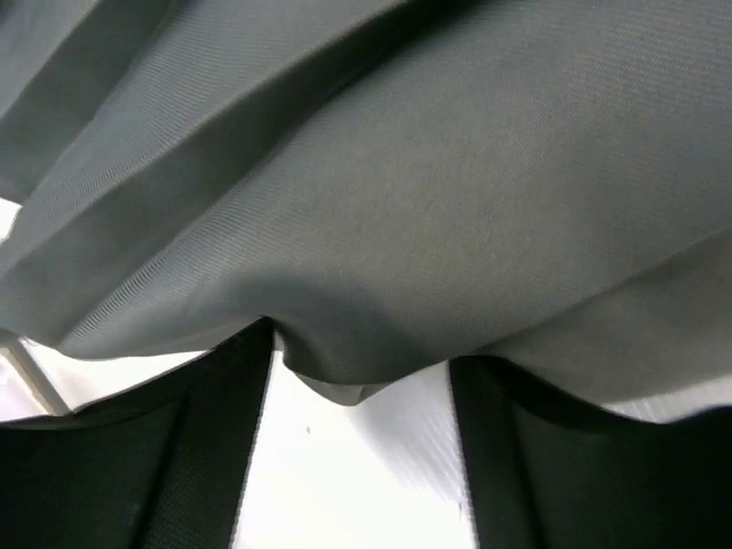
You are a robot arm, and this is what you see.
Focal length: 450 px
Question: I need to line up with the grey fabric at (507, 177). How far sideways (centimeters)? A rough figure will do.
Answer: 3 right

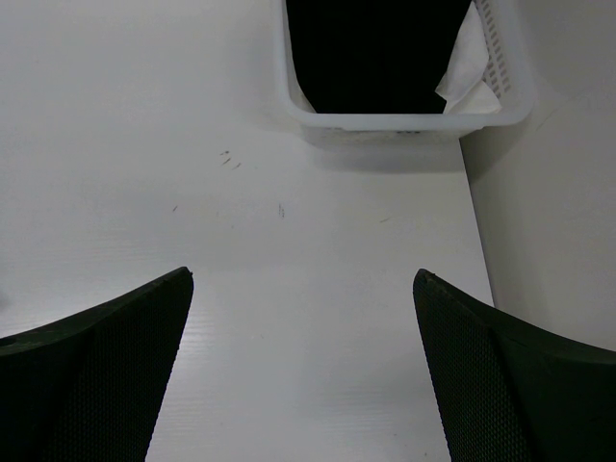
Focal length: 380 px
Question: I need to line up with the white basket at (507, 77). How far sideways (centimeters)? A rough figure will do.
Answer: 22 right

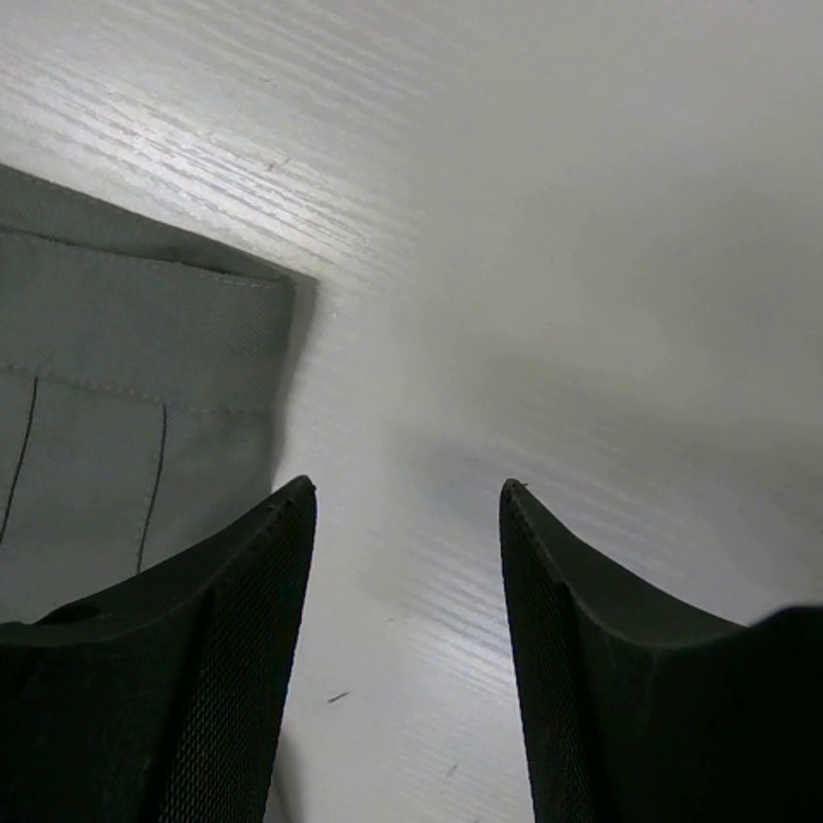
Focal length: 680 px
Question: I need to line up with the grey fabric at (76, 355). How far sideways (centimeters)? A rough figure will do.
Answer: 10 left

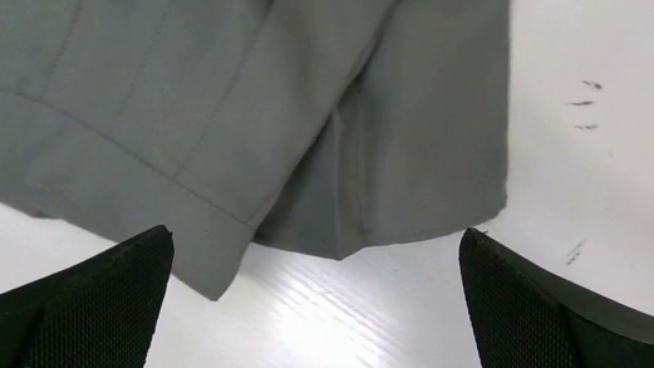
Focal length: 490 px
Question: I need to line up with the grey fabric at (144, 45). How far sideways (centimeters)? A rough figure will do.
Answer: 8 left

